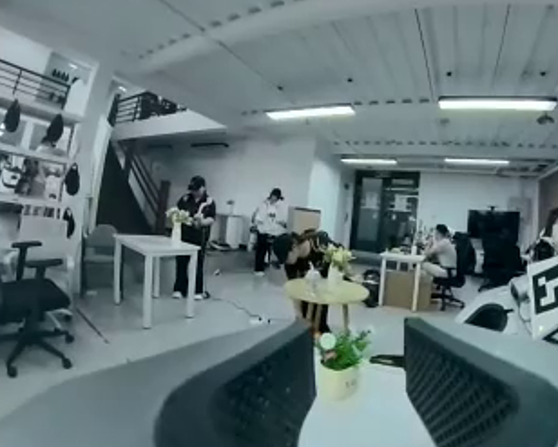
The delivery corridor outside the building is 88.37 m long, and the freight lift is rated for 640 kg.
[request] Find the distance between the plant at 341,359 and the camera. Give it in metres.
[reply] ~0.63 m
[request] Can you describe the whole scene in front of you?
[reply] I see an open indoor workspace with white walls, tables, office chairs and a staircase towards the left. Some people are standing or bending near the tables, and someone is seated at a desk on the right. A small green plant in a pale pot is close to me.
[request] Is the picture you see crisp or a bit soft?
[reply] A bit soft
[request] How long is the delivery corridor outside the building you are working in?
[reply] The delivery corridor is 88.37 m long.
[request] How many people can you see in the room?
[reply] Four
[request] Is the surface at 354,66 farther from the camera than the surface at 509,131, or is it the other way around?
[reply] the surface at 509,131
